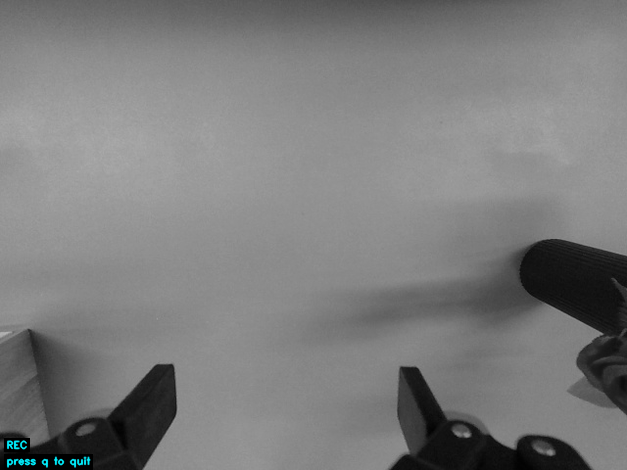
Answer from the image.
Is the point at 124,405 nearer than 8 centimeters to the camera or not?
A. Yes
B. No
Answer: B
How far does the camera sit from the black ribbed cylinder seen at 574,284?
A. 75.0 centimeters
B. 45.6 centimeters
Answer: B
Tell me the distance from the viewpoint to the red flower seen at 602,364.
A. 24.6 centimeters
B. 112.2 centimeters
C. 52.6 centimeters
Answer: A
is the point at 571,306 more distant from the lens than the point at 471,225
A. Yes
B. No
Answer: B
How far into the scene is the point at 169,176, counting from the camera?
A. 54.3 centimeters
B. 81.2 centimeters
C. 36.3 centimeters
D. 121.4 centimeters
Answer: A
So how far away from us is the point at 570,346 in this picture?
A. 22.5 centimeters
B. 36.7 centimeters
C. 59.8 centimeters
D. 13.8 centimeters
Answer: C
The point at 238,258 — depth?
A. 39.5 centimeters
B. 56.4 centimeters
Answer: B
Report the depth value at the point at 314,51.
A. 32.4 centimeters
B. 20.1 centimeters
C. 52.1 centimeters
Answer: C
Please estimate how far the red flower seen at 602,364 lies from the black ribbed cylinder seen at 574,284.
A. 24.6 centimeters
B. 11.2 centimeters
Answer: A
